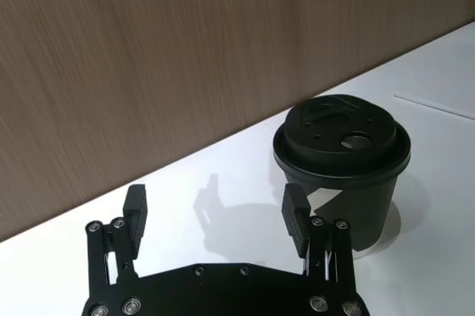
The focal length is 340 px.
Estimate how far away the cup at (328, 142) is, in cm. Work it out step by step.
Actual size: about 8.9 cm
Opposite edges: (292, 109), (390, 199)
Size in pixels = sqrt((390 - 292)^2 + (199 - 109)^2) = 133 px
Depth = focal length * actual size / size in pixels = 340 * 8.9 / 133 = 22.8 cm
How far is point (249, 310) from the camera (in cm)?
10.4
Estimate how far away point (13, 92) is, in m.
0.309
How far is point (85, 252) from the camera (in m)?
0.319
